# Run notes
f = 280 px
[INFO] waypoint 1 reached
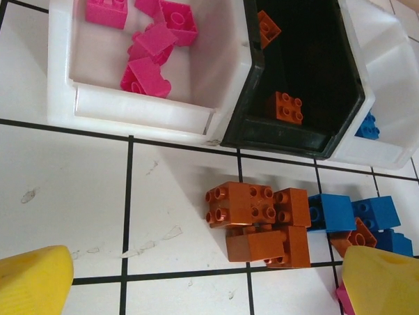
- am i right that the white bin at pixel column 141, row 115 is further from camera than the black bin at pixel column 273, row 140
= no
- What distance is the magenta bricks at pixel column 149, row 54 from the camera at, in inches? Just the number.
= 8.1
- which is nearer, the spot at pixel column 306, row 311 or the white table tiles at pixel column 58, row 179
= white table tiles at pixel column 58, row 179
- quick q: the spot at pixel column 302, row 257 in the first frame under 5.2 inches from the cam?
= no
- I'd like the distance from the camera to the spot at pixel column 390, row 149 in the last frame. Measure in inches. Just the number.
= 11.9
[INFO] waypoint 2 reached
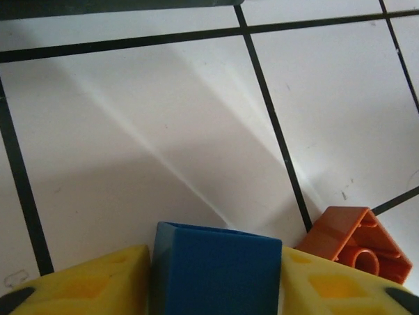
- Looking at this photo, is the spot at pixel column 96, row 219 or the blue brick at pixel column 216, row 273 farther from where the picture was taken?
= spot at pixel column 96, row 219
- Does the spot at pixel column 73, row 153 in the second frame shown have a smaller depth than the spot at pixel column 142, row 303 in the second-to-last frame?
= yes
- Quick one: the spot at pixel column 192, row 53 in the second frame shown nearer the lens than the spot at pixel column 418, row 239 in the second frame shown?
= yes
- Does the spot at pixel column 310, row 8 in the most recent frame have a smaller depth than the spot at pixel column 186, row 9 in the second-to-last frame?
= yes
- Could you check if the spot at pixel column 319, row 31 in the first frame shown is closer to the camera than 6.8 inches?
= no
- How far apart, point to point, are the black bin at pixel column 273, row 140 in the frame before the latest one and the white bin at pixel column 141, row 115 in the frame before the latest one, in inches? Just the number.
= 4.5
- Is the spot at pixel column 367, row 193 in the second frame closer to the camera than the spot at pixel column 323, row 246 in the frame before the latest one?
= yes
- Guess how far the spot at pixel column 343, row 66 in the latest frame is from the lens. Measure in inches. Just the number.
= 5.7
